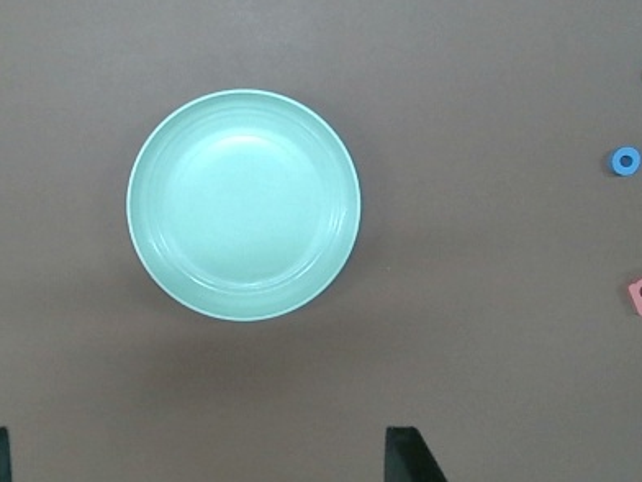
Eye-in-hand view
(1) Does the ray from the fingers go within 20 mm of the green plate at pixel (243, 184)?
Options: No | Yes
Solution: No
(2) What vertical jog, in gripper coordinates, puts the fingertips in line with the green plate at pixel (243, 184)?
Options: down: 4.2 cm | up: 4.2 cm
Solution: up: 4.2 cm
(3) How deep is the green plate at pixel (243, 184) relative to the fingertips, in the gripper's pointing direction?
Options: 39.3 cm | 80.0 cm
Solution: 39.3 cm
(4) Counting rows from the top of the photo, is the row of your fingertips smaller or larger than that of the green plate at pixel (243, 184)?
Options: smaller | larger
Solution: larger
